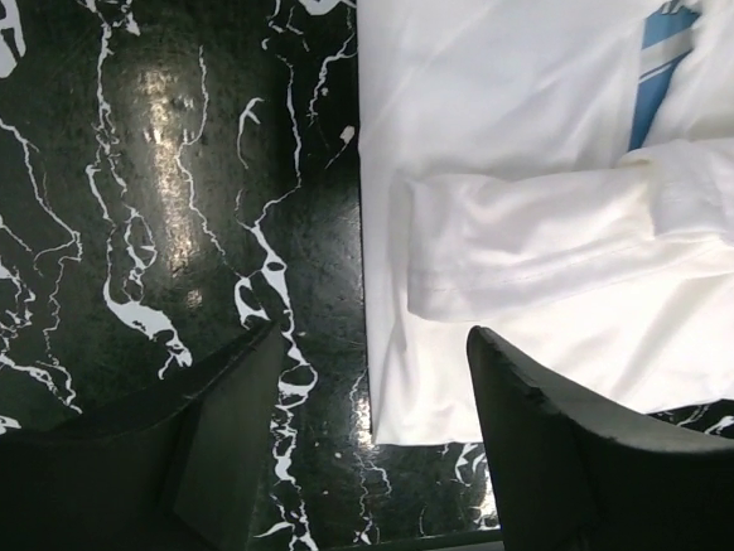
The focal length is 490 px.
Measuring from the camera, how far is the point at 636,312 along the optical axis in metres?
0.238

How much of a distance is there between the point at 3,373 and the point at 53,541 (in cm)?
21.3

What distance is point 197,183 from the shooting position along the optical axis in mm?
200

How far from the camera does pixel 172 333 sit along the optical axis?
228 mm

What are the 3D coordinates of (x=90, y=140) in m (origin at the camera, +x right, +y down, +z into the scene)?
(-0.104, -0.051, 0.187)

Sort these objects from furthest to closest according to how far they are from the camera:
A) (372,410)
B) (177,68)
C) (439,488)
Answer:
(439,488) → (372,410) → (177,68)

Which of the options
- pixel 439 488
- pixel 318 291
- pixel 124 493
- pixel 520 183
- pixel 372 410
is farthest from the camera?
pixel 439 488

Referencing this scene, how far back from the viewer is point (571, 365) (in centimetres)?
24.5

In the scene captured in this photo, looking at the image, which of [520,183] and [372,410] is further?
[372,410]

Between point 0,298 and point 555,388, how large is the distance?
0.223m

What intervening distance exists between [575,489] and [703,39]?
0.192m

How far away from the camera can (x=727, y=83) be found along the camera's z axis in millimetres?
194

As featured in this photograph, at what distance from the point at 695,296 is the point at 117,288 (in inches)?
10.66

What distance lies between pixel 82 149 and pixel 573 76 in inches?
7.61

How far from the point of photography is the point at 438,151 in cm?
20.0

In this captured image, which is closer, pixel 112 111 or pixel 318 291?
pixel 112 111

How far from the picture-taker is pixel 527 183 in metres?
0.201

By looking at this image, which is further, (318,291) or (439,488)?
(439,488)

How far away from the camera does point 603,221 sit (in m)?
0.197

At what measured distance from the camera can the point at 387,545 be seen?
1.045ft

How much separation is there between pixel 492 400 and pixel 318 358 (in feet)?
0.434

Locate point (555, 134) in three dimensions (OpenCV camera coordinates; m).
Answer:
(0.079, -0.059, 0.202)

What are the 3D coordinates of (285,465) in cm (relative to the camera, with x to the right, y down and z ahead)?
(-4.5, 10.6, 27.5)
